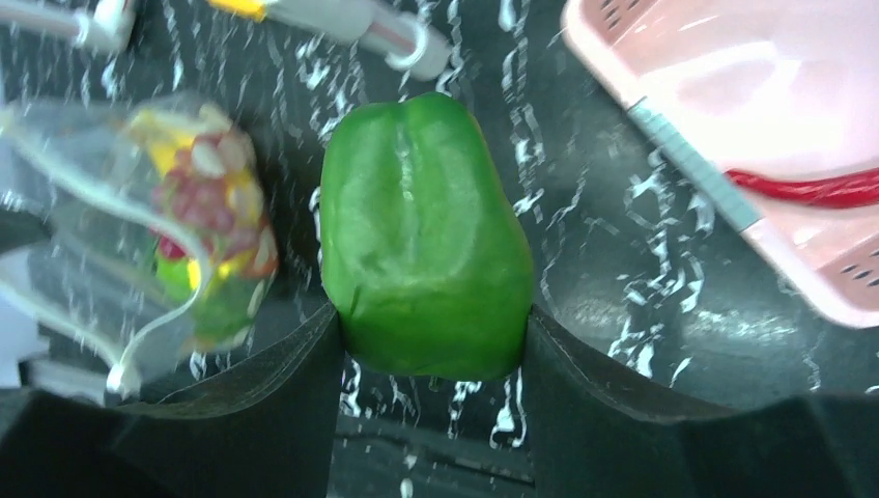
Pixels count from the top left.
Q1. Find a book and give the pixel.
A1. I can't see the book here.

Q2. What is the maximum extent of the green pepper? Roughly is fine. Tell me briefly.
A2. About 8 centimetres.

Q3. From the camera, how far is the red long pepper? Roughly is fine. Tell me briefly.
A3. Roughly 25 centimetres from the viewpoint.

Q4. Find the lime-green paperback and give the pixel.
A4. I can't spot any lime-green paperback.

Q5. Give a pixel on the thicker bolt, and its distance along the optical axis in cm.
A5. This photo doesn't show any thicker bolt.

